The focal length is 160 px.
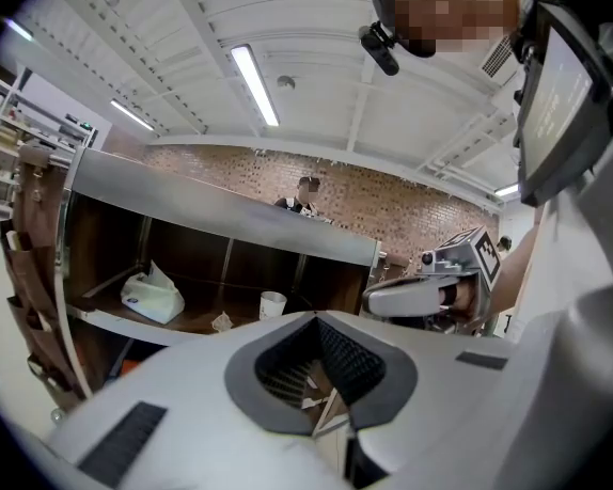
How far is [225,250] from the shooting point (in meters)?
0.632

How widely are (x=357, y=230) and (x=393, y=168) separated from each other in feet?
3.951

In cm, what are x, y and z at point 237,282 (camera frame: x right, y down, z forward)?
(-29.6, 16.4, 66.0)

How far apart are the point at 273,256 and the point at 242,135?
274.8 centimetres

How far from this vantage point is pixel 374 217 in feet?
7.381

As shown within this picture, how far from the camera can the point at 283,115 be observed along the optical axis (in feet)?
6.428

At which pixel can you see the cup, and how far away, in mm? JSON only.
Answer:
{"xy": [271, 304], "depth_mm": 397}

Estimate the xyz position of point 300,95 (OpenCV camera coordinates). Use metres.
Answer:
(-0.068, -1.854, 1.538)

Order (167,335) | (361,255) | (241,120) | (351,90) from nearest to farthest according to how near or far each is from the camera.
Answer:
(167,335) → (361,255) → (351,90) → (241,120)

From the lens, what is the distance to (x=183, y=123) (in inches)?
86.43

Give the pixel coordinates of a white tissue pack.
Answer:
(153, 294)

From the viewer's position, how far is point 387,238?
87.61 inches

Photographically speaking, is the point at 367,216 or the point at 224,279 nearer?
the point at 224,279

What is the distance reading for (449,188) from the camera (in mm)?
2118

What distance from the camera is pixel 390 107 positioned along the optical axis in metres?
1.375

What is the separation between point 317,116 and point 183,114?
235.6 centimetres

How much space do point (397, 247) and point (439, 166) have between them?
4.558 ft

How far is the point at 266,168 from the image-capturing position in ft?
7.753

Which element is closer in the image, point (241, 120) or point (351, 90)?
point (351, 90)
